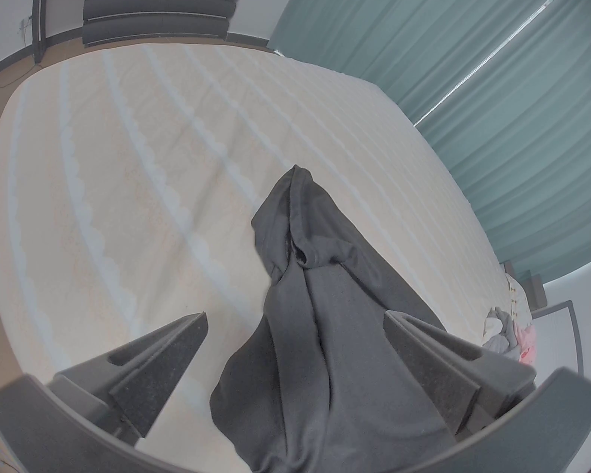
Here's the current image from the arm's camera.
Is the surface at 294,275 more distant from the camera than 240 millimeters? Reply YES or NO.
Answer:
NO.
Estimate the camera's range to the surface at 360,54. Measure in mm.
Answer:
Its depth is about 1035 millimeters.
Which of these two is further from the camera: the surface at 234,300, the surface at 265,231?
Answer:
The surface at 265,231 sits farther back.
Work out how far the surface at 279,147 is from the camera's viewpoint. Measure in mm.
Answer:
Maybe 254 millimeters.
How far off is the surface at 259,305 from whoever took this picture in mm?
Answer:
166 millimeters, roughly.
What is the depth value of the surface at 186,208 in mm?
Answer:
The camera is 163 millimeters from the surface at 186,208.
